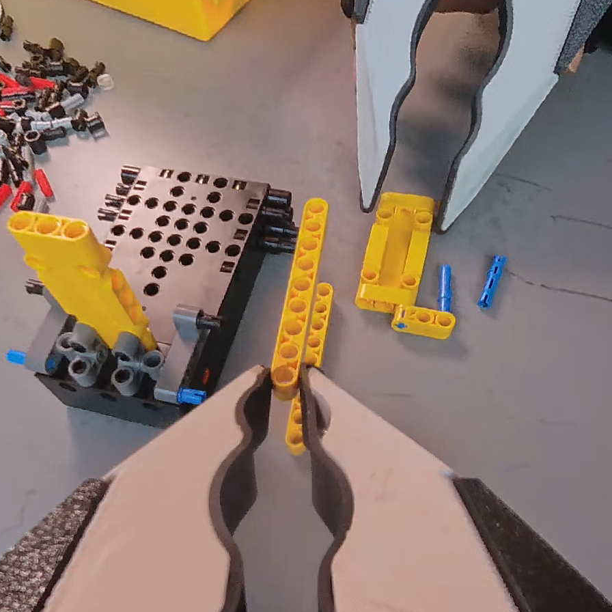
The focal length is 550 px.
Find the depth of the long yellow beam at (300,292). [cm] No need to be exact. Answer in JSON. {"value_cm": 17}
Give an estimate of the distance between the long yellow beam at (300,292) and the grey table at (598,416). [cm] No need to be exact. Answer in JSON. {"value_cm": 12}
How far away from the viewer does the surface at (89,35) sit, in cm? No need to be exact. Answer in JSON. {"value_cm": 35}
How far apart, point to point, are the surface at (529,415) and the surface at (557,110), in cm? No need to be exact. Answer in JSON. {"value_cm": 16}
